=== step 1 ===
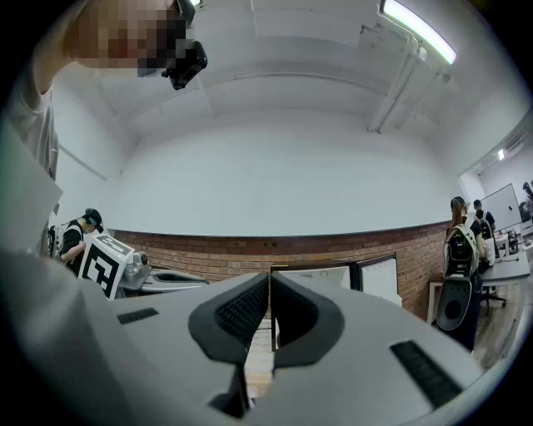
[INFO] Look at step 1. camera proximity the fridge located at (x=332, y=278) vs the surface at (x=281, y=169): fridge located at (x=332, y=278)
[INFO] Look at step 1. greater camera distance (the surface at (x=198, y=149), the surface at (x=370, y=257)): surface at (x=198, y=149)
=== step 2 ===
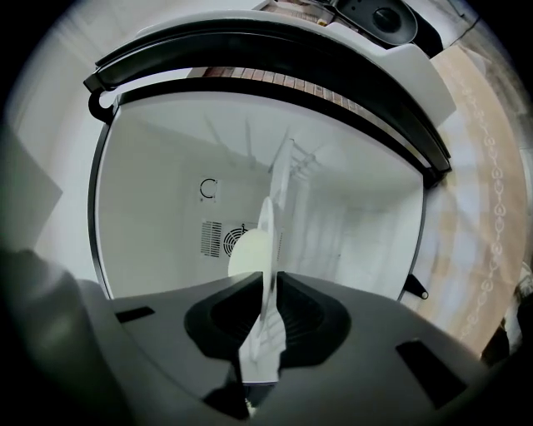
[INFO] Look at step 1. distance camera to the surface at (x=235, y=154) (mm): 1171
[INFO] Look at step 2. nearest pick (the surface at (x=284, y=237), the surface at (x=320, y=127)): surface at (x=320, y=127)
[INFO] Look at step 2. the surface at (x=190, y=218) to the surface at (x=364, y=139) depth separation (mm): 175
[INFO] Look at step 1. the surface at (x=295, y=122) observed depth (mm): 1286
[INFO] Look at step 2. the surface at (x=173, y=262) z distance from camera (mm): 271
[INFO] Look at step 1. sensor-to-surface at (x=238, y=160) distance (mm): 1140
